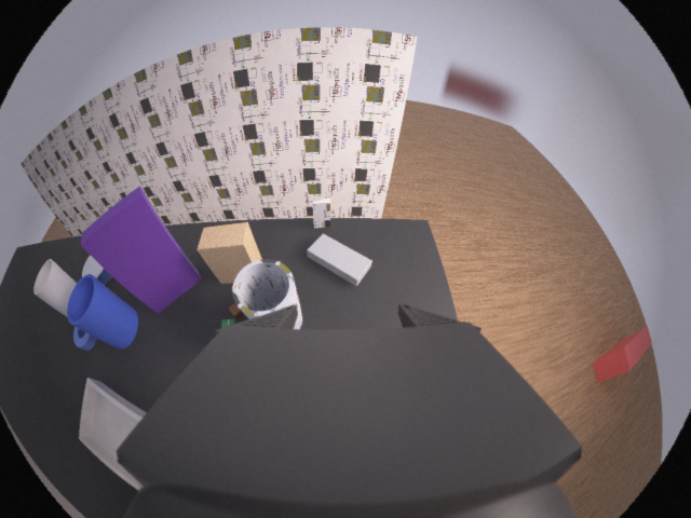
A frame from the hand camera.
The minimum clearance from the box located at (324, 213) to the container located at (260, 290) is 13 centimeters.
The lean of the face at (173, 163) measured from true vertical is 0°.
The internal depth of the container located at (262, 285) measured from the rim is 8 centimeters.
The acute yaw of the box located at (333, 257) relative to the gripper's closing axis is 34°.
